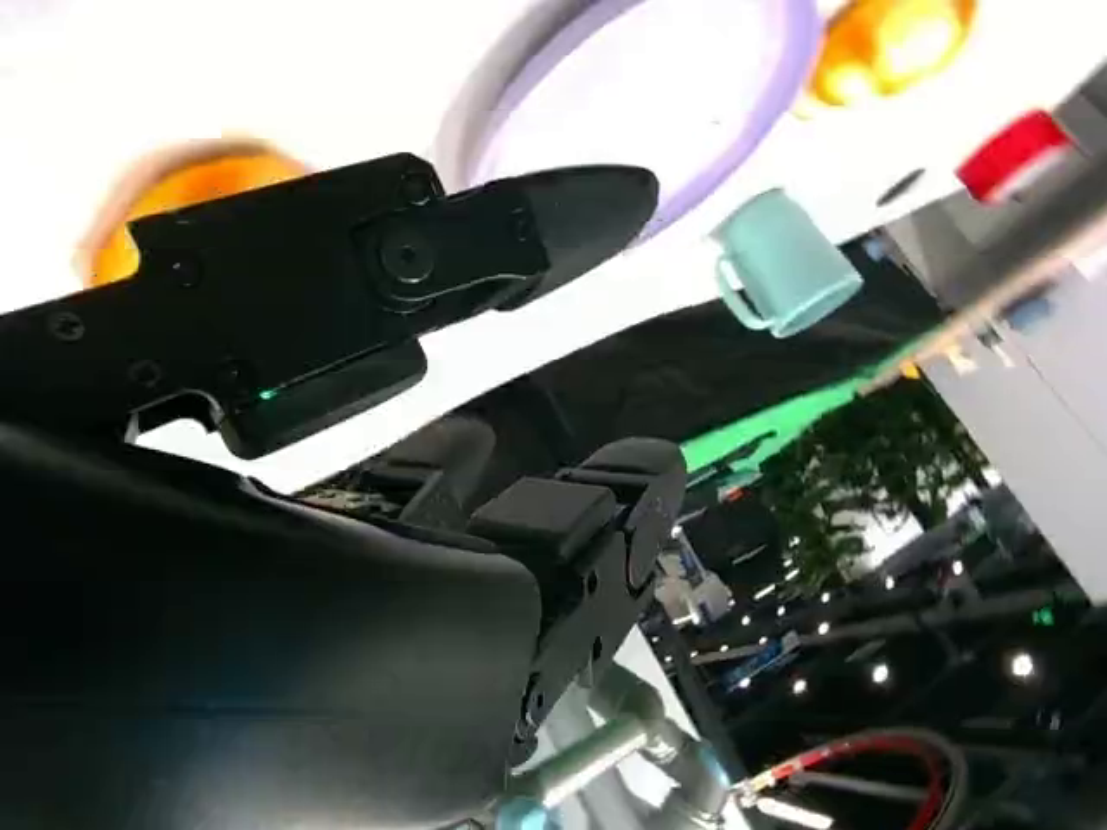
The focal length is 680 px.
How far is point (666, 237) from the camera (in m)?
0.510
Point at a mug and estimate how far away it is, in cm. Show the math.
Position in the image: (793, 275)
Edge pixels: (730, 218), (819, 319)
Size in pixels = sqrt((819 - 730)**2 + (319 - 218)**2) = 135 px
Physical size ~ 11.1 cm
Depth = focal length * physical size / size in pixels = 680 * 11.1 / 135 = 55.9 cm
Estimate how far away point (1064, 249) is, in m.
1.784
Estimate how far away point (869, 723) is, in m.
4.749
